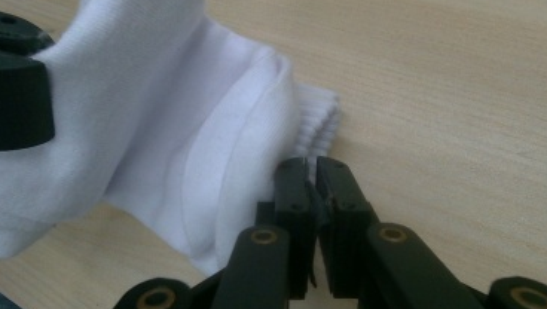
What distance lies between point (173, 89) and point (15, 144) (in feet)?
0.148

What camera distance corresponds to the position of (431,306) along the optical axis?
0.046m

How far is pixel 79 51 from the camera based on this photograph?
7.7 cm

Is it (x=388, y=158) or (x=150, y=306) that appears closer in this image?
(x=150, y=306)

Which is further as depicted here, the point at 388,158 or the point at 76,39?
the point at 388,158

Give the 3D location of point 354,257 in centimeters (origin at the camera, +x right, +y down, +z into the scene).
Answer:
(1.8, 2.3, 7.0)

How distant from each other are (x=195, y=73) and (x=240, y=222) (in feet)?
0.166

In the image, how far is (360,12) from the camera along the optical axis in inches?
5.17

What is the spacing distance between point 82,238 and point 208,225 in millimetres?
91

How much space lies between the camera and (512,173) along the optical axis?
0.109m

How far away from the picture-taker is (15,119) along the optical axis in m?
0.069

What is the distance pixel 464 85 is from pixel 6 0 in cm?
23.8

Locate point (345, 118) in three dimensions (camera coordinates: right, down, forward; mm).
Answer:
(28, -14, 127)

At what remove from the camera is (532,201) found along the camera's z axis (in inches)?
4.17

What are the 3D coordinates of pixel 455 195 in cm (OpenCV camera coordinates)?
(6.5, 1.5, 11.3)

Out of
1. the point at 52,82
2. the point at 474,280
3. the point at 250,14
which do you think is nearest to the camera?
the point at 52,82

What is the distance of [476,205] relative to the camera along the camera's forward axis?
11.0 centimetres

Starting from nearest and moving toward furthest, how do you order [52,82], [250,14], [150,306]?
[150,306], [52,82], [250,14]

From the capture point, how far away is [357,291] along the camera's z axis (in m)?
0.071

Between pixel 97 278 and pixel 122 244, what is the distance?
2.0 centimetres

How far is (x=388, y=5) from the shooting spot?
5.07 inches

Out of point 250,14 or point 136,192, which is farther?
point 250,14

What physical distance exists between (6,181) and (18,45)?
0.038 m
